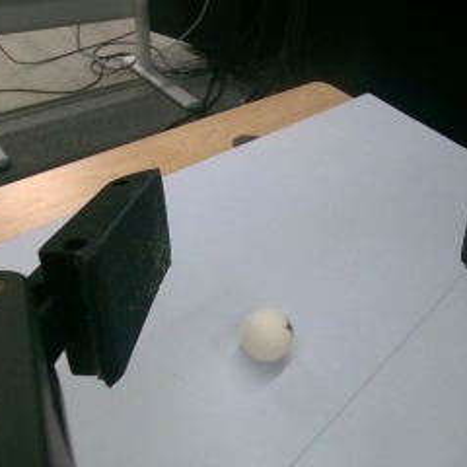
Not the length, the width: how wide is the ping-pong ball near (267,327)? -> Probably around 1.5 in.
